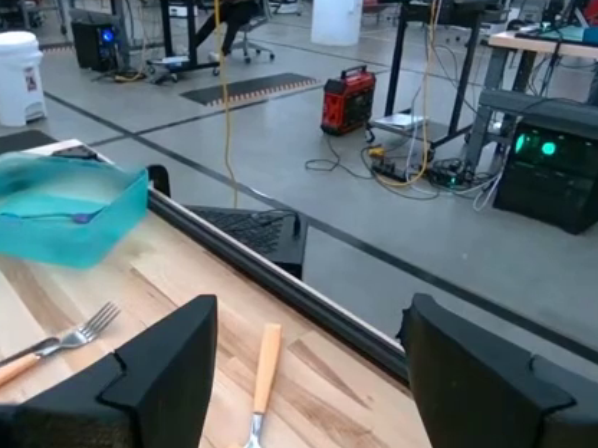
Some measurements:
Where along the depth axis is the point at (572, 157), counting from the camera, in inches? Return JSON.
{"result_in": 94.4}

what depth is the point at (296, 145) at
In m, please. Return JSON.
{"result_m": 3.416}

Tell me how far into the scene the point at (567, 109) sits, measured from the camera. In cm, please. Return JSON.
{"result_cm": 244.9}

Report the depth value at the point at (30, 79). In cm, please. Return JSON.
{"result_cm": 345.1}

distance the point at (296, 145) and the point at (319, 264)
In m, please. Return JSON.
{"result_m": 1.494}

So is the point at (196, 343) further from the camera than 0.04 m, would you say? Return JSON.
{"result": true}

